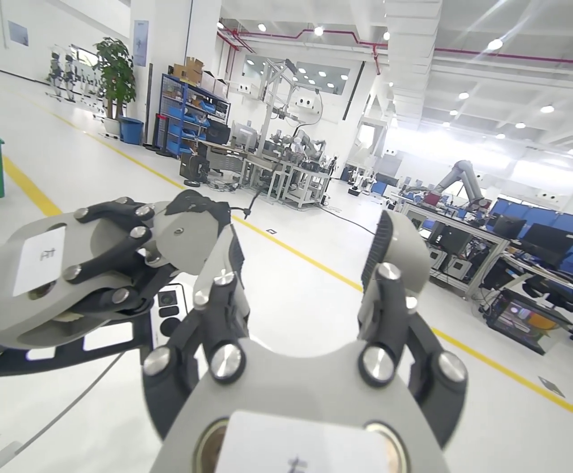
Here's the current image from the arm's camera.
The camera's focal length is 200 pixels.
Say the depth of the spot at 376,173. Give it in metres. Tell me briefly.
About 7.18 meters from the camera.
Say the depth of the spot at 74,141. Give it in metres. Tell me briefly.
About 3.52 meters from the camera.
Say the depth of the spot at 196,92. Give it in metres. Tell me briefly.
About 4.77 meters from the camera.
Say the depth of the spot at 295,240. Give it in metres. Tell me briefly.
About 2.74 meters from the camera.
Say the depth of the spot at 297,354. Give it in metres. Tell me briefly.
About 1.22 meters from the camera.
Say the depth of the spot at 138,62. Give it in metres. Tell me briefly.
About 4.36 meters from the camera.
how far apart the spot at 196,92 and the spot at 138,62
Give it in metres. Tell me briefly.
Roughly 1.20 meters in a straight line.
